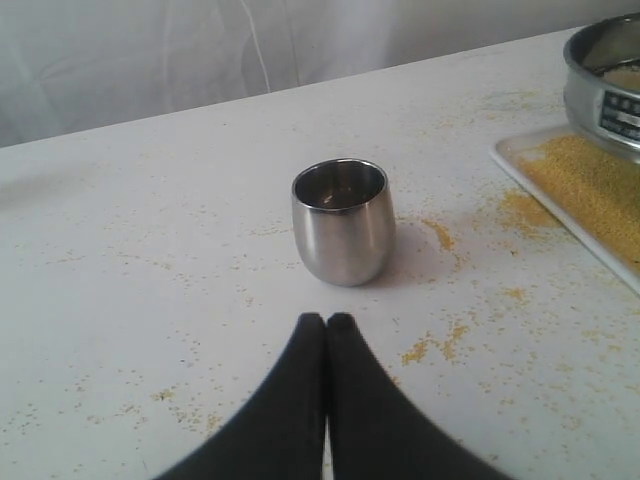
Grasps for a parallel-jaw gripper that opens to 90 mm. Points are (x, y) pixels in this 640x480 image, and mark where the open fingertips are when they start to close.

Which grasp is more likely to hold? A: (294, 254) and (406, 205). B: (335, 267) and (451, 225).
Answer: A

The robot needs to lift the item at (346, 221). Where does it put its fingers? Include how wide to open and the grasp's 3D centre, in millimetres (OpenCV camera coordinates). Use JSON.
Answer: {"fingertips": [[280, 226], [406, 211]], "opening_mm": 89, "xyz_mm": [17, 1, 345]}

